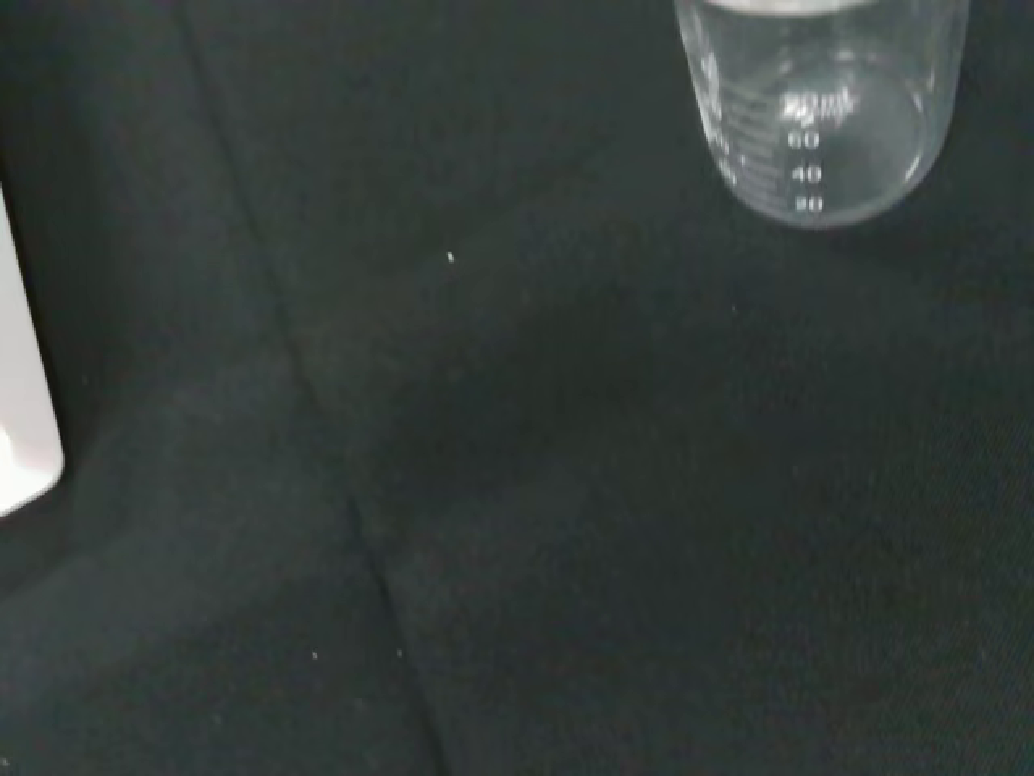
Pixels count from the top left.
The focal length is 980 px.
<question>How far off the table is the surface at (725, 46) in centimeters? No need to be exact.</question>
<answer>6 cm</answer>
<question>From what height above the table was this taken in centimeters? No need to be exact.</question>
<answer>20 cm</answer>
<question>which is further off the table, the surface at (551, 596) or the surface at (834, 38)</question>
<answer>The surface at (834, 38)</answer>
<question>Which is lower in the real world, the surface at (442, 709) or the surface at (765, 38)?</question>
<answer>The surface at (442, 709)</answer>
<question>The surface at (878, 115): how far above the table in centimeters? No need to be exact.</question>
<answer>4 cm</answer>
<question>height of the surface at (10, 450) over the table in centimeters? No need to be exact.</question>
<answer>2 cm</answer>
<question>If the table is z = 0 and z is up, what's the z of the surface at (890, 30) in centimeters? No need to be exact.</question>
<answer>6 cm</answer>
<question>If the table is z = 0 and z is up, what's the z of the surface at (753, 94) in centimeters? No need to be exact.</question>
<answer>5 cm</answer>
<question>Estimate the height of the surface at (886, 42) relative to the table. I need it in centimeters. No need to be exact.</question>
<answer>6 cm</answer>
